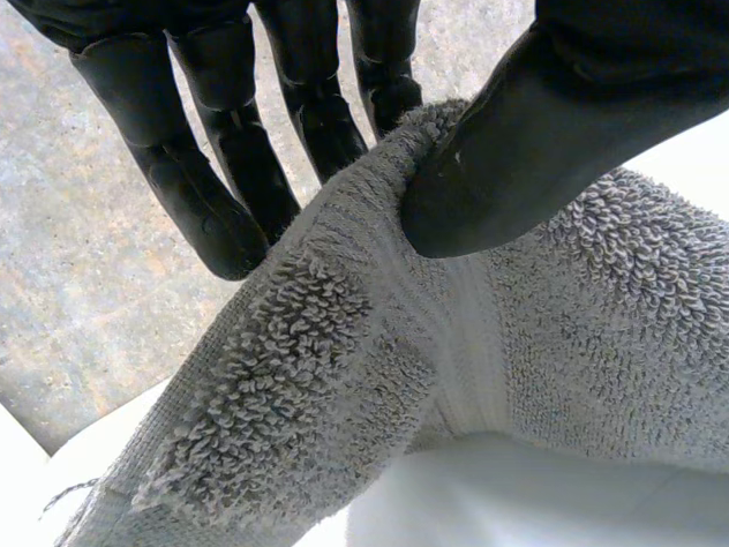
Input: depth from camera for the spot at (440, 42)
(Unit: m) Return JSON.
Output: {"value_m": 0.701}
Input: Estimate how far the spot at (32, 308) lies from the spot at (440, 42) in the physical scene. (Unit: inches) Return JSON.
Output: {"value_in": 27.2}
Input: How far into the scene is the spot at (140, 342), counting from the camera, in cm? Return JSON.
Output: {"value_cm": 63.1}
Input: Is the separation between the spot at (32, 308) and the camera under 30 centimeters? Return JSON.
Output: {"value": false}
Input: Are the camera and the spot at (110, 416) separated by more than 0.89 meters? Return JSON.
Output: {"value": false}
